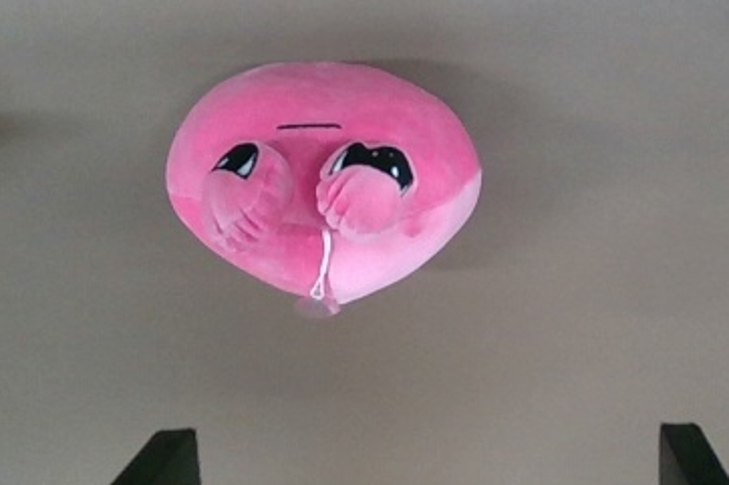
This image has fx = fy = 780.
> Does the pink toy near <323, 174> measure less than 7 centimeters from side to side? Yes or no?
no
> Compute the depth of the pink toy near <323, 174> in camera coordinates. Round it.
16 inches
